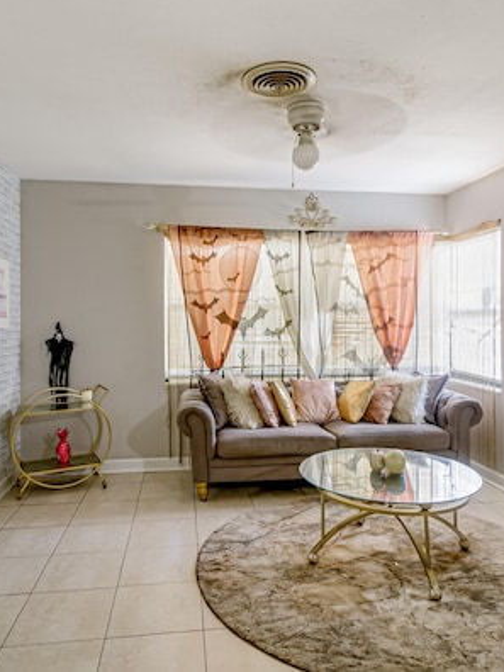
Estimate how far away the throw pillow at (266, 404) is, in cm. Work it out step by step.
Edge pixels: (255, 380), (273, 427)
Real size ≈ 41.0 cm
Size in the image = √((273 − 255)² + (427 − 380)²) = 50 px
Focal length ≈ 500 px
Depth = focal length × real size ÷ size in the image = 500 × 41.0 ÷ 50 = 410.0 cm
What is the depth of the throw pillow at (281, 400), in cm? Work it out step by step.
Edge pixels: (275, 380), (293, 426)
Real size ≈ 40.6 cm
Size in the image = √((293 − 275)² + (426 − 380)²) = 49 px
Depth = focal length × real size ÷ size in the image = 500 × 40.6 ÷ 49 = 414.3 cm
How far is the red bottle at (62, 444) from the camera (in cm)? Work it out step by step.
Edge pixels: (62, 427), (62, 466)
Real size ≈ 30.7 cm
Size in the image = 466 − 427 = 39 px
Depth = focal length × real size ÷ size in the image = 500 × 30.7 ÷ 39 = 393.6 cm
